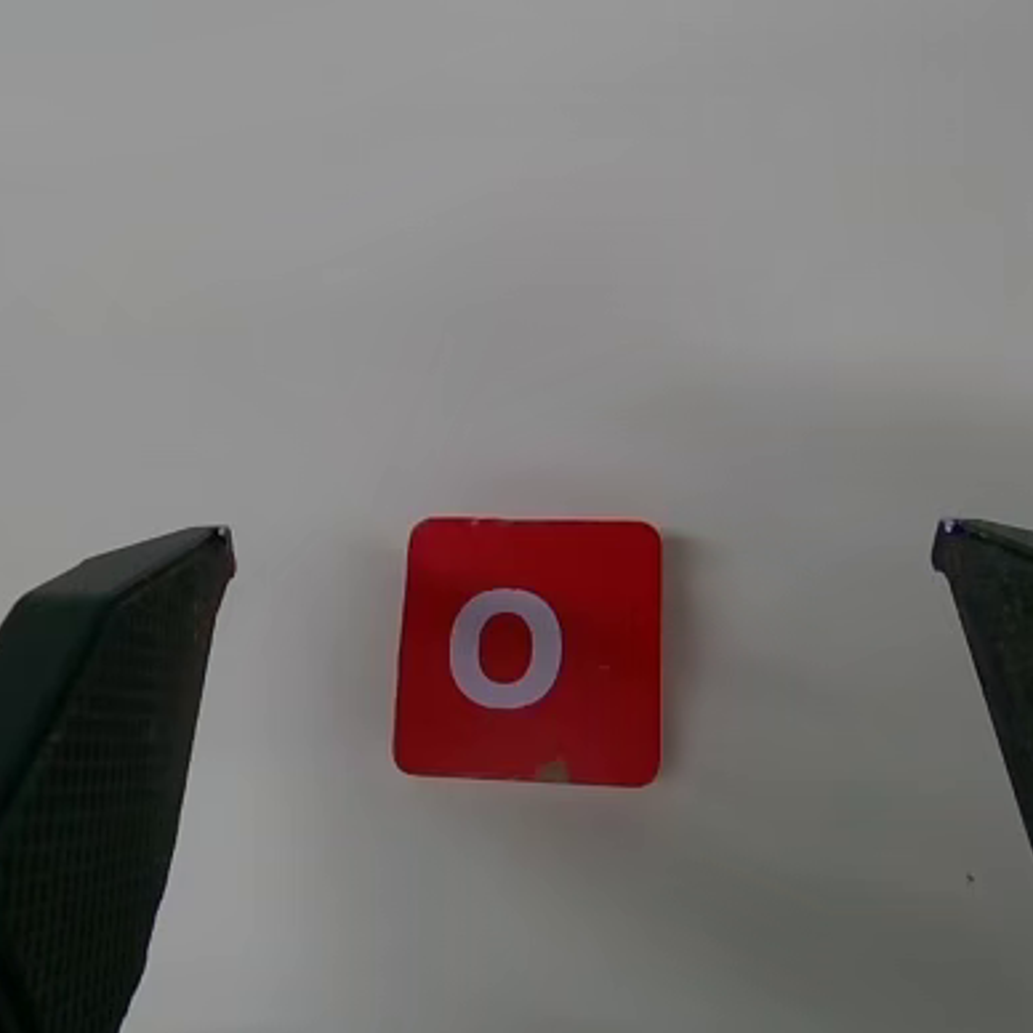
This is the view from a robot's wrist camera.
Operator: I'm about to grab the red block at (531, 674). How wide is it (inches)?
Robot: 1.2 in wide.
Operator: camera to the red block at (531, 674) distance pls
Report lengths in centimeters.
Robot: It's about 11.8 cm away.
